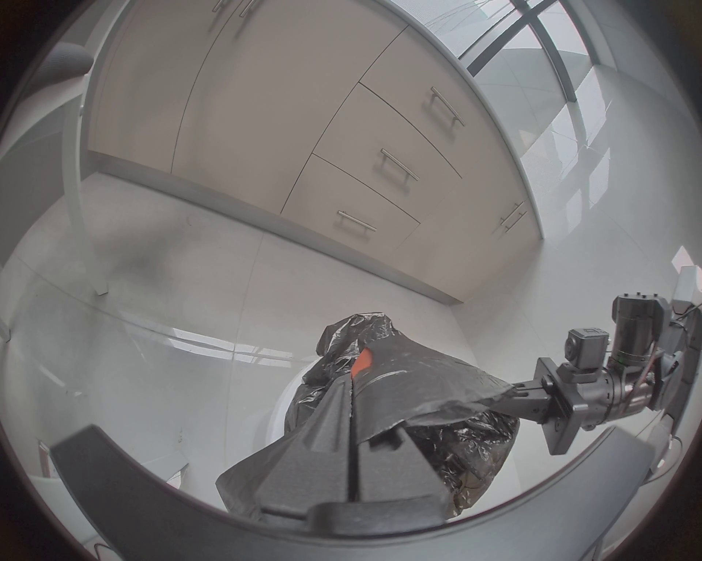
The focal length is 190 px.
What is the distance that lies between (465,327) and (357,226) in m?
1.018

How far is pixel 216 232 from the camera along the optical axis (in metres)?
0.516

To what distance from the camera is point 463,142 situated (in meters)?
0.452

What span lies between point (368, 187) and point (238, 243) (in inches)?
17.58

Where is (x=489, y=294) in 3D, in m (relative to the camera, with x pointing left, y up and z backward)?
(-0.890, -0.088, -1.042)

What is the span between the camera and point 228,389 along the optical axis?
29.2 cm

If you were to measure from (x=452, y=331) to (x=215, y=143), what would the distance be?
137.0 cm

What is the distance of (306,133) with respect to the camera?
0.406 m

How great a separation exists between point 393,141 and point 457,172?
25.1 cm

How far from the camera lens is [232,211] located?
1.892 ft

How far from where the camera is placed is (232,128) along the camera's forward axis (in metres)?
0.352

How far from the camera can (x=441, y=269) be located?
34.71 inches

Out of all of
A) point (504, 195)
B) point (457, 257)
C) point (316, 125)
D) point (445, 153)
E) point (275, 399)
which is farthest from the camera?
point (457, 257)

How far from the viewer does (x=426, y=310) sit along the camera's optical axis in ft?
3.297

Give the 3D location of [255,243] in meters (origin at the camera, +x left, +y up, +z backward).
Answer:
(0.321, 0.129, -0.594)

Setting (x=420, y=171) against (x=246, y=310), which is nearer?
(x=246, y=310)

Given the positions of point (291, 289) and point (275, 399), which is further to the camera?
point (291, 289)

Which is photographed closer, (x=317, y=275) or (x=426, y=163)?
(x=426, y=163)

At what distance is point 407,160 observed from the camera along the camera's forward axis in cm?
49.1

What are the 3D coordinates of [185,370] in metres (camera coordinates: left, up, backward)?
(0.308, -0.169, -0.264)

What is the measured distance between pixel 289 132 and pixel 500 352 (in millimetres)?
1400

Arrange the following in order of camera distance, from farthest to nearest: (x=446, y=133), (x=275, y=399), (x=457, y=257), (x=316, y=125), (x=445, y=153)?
1. (x=457, y=257)
2. (x=445, y=153)
3. (x=446, y=133)
4. (x=316, y=125)
5. (x=275, y=399)

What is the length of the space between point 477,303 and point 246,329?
1285 mm
